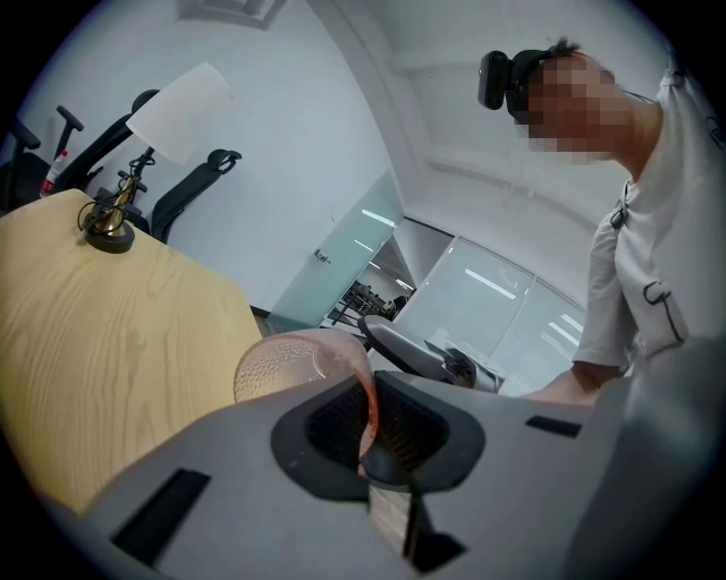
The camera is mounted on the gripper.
> Pixel [394, 203] further away than pixel [311, 185]?
yes
> Is pixel [454, 296] nearer the camera than pixel [457, 219] is?
yes
> Can you estimate how far pixel [416, 202] is from pixel [394, 203]? (Unit: m) Reply in plain English.
I get 0.49 m.
> Which one is farther, camera-wise: pixel [488, 340] or pixel [416, 202]? Reply in plain English.
That's pixel [416, 202].
> Can you measure pixel [488, 340] to pixel [311, 185]? (Unit: m) Reply in plain English.
Close to 2.41 m.
> From the camera, how far is pixel [482, 171]? (Unit: m) Reply in plain English.
Somewhere near 1.92 m.
> I'm wondering how far pixel [454, 296] is from pixel [457, 219]. (Unit: m) Reply in plain English.
About 1.16 m.
